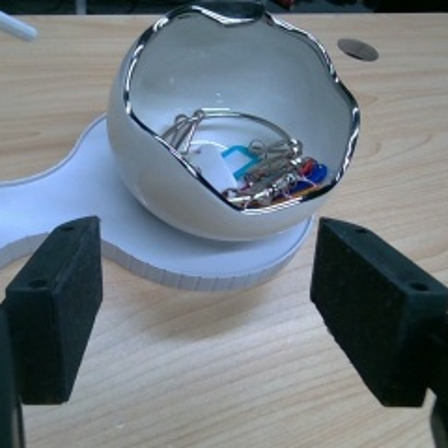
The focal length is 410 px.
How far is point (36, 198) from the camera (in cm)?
24.3
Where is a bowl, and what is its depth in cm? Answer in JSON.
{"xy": [234, 109], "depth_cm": 27.4}
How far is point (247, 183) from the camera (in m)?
0.256
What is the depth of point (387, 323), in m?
0.074
